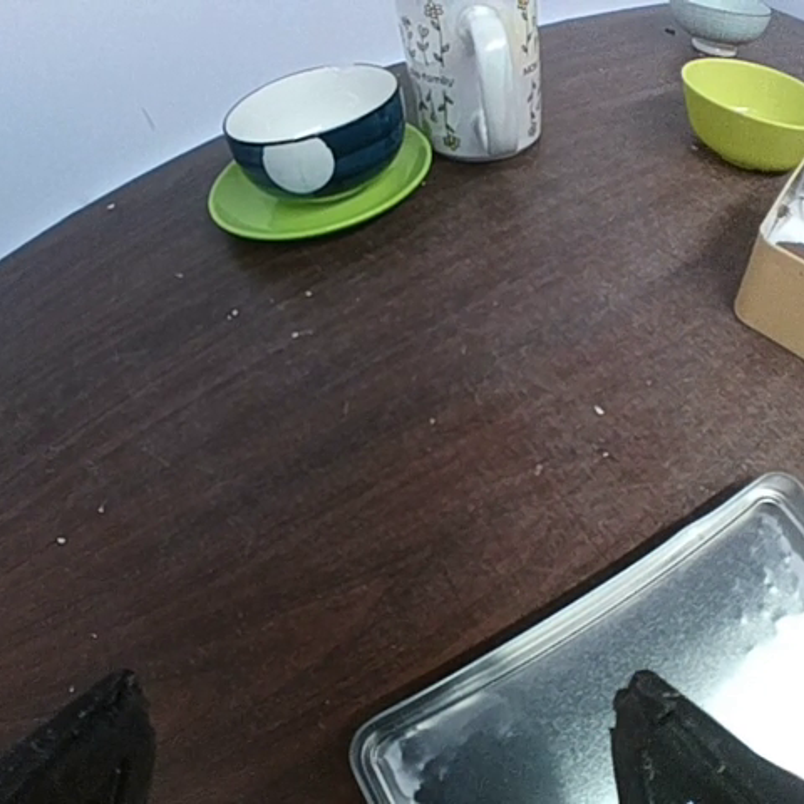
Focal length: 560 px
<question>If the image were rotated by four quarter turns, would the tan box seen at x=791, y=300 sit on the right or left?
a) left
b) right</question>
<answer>b</answer>
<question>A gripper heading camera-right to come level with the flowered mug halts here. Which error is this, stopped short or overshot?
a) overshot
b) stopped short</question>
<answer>b</answer>
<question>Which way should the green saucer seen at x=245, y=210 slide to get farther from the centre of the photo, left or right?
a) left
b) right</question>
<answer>a</answer>
